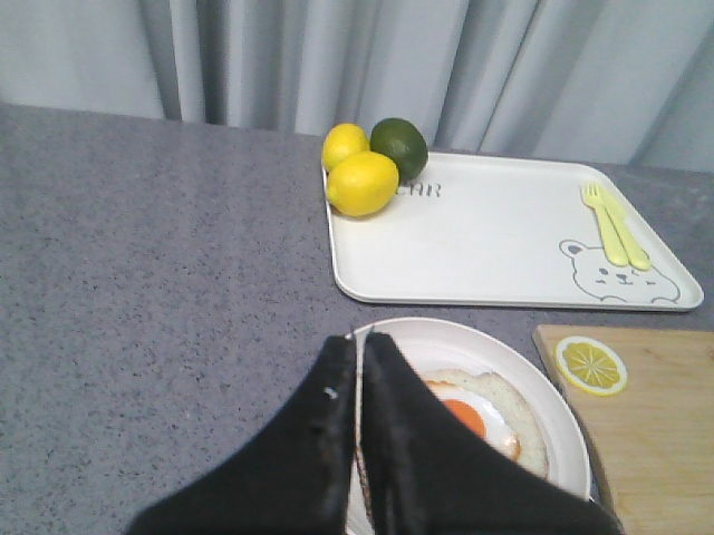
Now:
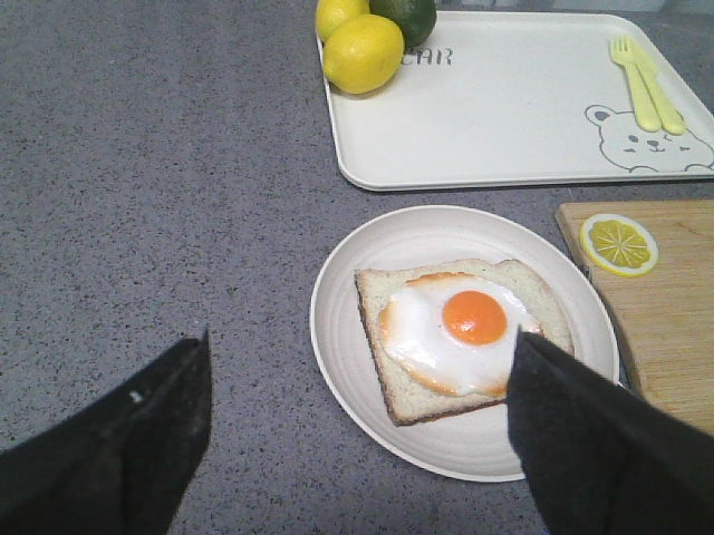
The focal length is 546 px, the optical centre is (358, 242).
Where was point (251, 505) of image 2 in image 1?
out of view
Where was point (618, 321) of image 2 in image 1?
[591, 437]
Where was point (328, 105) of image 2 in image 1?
[328, 224]
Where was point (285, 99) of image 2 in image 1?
[289, 217]
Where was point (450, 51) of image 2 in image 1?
[439, 186]
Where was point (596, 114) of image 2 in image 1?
[569, 247]
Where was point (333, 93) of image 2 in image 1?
[333, 214]
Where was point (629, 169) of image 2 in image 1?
[601, 298]
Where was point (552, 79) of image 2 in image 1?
[530, 215]
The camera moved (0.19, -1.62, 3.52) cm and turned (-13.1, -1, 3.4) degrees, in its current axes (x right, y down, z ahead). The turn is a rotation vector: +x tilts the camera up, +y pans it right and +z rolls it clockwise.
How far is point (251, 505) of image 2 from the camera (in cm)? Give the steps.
Same point in image 1: out of view, so can't triangulate
Depth ≈ 30.0 cm
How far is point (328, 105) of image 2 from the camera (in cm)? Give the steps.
Same point in image 1: (328, 224)
Lens distortion: small
Without the rotation = (328, 224) rotated by (13.1, 1, -3.4) degrees = (332, 98)
Disparity in y = 98 - 105 = -7 px, too small to triangulate
Depth ≈ 51.7 cm
